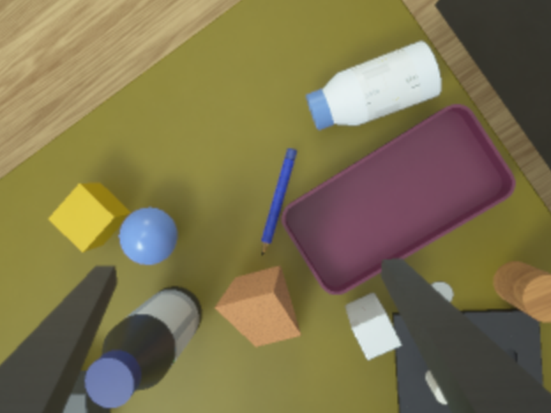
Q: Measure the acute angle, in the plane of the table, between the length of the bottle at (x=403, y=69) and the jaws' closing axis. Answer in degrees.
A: 19
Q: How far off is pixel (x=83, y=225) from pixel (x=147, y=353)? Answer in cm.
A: 13.4
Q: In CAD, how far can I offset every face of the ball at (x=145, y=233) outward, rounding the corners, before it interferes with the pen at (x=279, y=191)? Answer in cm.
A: 7.1
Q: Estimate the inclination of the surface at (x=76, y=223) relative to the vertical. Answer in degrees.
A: 90
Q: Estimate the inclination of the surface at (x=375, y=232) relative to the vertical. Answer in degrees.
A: 90
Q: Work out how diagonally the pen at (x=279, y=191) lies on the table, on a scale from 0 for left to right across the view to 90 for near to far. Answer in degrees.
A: 74
